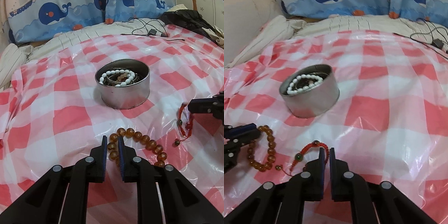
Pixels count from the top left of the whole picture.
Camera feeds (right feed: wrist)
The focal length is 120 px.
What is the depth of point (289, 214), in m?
0.045
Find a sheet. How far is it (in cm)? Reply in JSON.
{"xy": [404, 118], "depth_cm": 12.1}
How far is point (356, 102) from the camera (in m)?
0.165
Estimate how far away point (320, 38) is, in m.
0.412
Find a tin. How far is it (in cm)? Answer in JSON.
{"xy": [315, 105], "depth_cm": 17.7}
